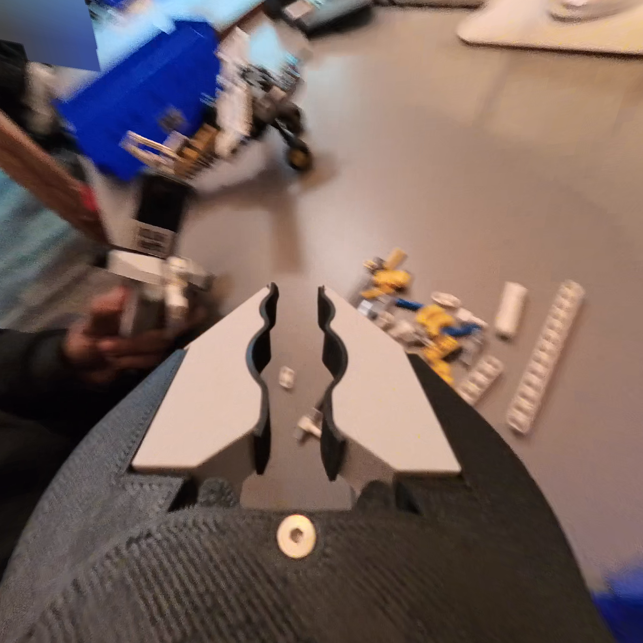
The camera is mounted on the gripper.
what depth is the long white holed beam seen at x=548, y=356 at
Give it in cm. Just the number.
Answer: 19.8
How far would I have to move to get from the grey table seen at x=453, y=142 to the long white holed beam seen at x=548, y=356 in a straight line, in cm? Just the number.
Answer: 23.3
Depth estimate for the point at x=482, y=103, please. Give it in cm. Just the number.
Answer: 33.7
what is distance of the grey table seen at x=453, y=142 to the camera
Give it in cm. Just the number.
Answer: 32.2
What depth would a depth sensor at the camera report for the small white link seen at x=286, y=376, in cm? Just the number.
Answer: 24.7
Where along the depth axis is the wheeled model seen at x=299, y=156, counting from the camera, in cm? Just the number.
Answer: 36.5
